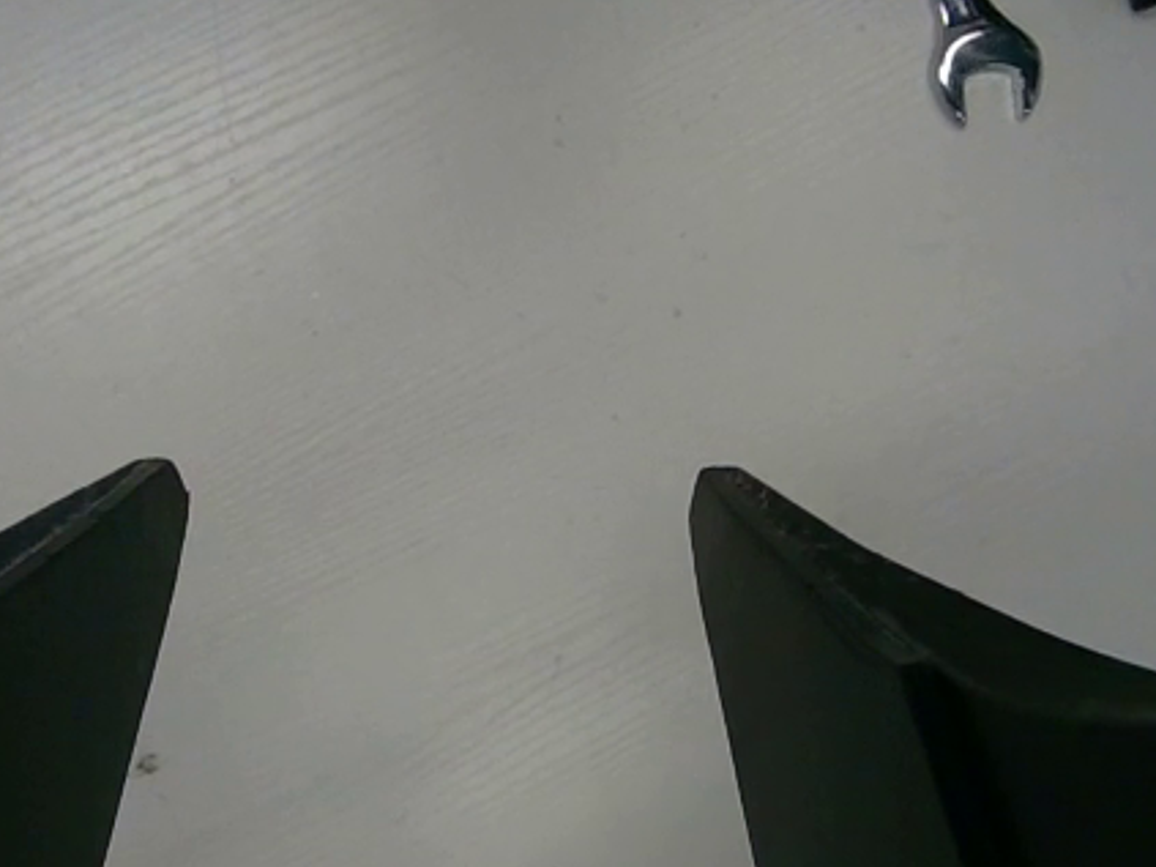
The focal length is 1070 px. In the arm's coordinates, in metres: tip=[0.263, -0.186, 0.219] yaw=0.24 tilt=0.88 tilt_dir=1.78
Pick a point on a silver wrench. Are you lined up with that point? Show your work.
Silver wrench: at (982, 45)
Where the gripper would land if it went straight down: (439, 414)
Gap right in the image ~ 0.175 m
Gap up in the image ~ 0.120 m
Image right, in the arm's axes = (cos(yaw), sin(yaw)) = (cos(0.24), sin(0.24)) = (0.971, 0.238)
Image up, in the arm's axes = (-sin(yaw), cos(yaw)) = (-0.238, 0.971)
Move = gap right * image right + gap up * image up = 0.175 * (0.971, 0.238) + 0.120 * (-0.238, 0.971) = (0.141, 0.158) m
New position = tip + move = (0.263, -0.186) + (0.141, 0.158) = (0.404, -0.028) m
Distance to move = sqrt(0.141**2 + 0.158**2) = 0.212 m
Lined up (within 0.02 m)? 0.212 >= 0.02, so no
